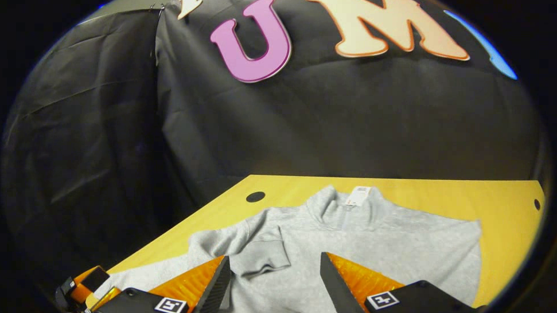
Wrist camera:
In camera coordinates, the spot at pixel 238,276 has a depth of 21.3 cm.
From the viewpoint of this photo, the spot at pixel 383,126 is 40.8 cm away.
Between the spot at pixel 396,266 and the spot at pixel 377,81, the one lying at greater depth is the spot at pixel 377,81.
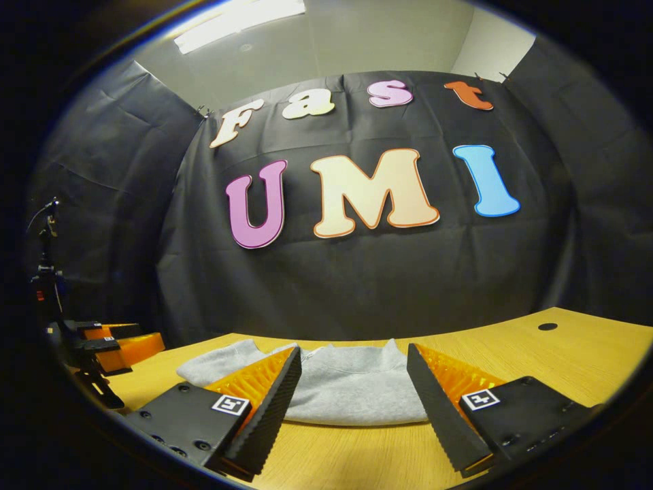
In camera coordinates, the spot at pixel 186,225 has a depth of 80.3 cm.
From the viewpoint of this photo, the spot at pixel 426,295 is 56.0 cm away.
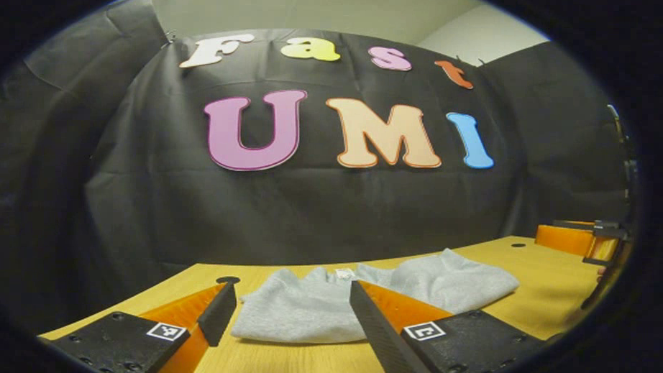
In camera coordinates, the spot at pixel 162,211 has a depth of 57.9 cm.
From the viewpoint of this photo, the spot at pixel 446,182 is 74.6 cm away.
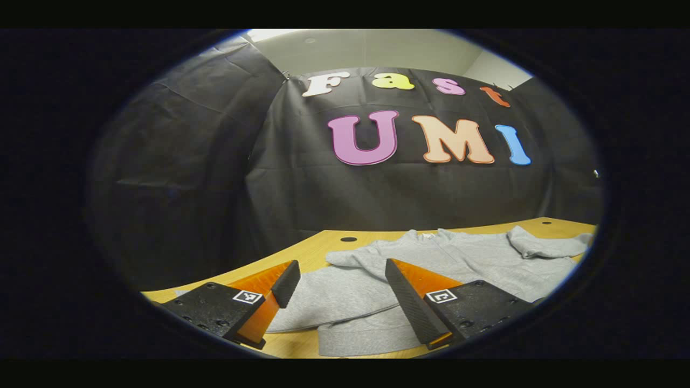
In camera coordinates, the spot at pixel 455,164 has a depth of 68.2 cm.
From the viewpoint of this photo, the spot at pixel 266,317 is 7.0 cm away.
